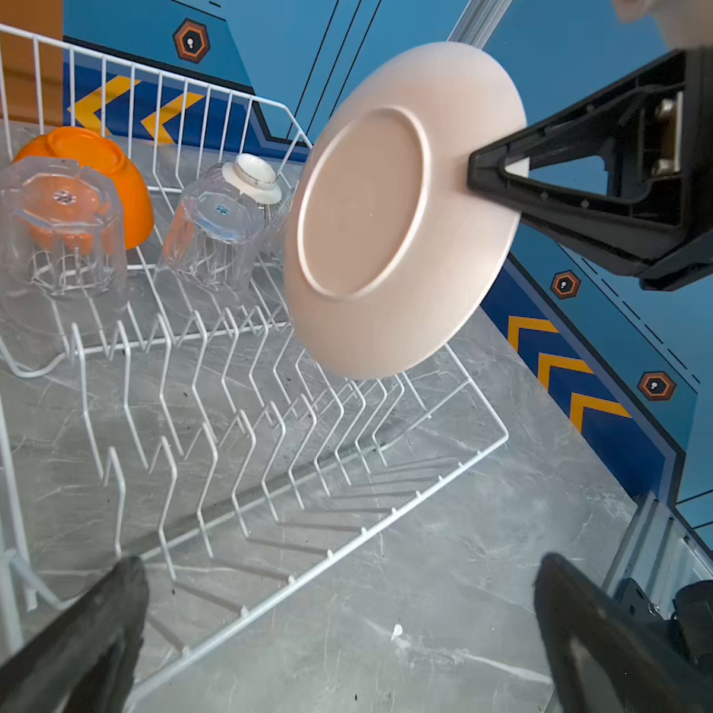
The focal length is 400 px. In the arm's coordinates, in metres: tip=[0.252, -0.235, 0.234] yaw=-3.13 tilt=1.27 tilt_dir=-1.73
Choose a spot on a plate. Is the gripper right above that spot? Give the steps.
Plate: pixel (396, 246)
Going straight down, the gripper lands at: (160, 688)
Error right in the image ≈ 0.029 m
Error up in the image ≈ 0.145 m
Image right, in the arm's axes = (cos(yaw), sin(yaw)) = (cos(-3.13), sin(-3.13)) = (-1.000, -0.012)
Image up, in the arm's axes = (-sin(yaw), cos(yaw)) = (0.012, -1.000)
Move = error right * image right + error up * image up = 0.029 * (-1.000, -0.012) + 0.145 * (0.012, -1.000) = (-0.027, -0.145) m
New position = tip + move = (0.252, -0.235) + (-0.027, -0.145) = (0.225, -0.380) m
Distance to move = sqrt((-0.027)^2 + (-0.145)^2) = 0.147 m
Lined up (within 0.02 m)? 0.147 >= 0.02, so no
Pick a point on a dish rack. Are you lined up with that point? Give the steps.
Dish rack: pixel (242, 464)
Going straight down, the gripper lands at: (160, 688)
Error right in the image ≈ 0.024 m
Error up in the image ≈ 0.140 m
Image right, in the arm's axes = (cos(yaw), sin(yaw)) = (cos(-3.13), sin(-3.13)) = (-1.000, -0.012)
Image up, in the arm's axes = (-sin(yaw), cos(yaw)) = (0.012, -1.000)
Move = error right * image right + error up * image up = 0.024 * (-1.000, -0.012) + 0.140 * (0.012, -1.000) = (-0.022, -0.140) m
New position = tip + move = (0.252, -0.235) + (-0.022, -0.140) = (0.230, -0.375) m
Distance to move = sqrt((-0.022)^2 + (-0.140)^2) = 0.142 m
Lined up (within 0.02 m)? 0.142 >= 0.02, so no
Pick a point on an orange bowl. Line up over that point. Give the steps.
Orange bowl: pixel (71, 142)
Going straight down, the gripper lands at: (160, 688)
Error right in the image ≈ -0.183 m
Error up in the image ≈ 0.322 m
Image right, in the arm's axes = (cos(yaw), sin(yaw)) = (cos(-3.13), sin(-3.13)) = (-1.000, -0.012)
Image up, in the arm's axes = (-sin(yaw), cos(yaw)) = (0.012, -1.000)
Move = error right * image right + error up * image up = -0.183 * (-1.000, -0.012) + 0.322 * (0.012, -1.000) = (0.187, -0.320) m
New position = tip + move = (0.252, -0.235) + (0.187, -0.320) = (0.439, -0.555) m
Distance to move = sqrt(0.187^2 + (-0.320)^2) = 0.371 m
Lined up to begin with (within 0.02 m)? 0.371 >= 0.02, so no
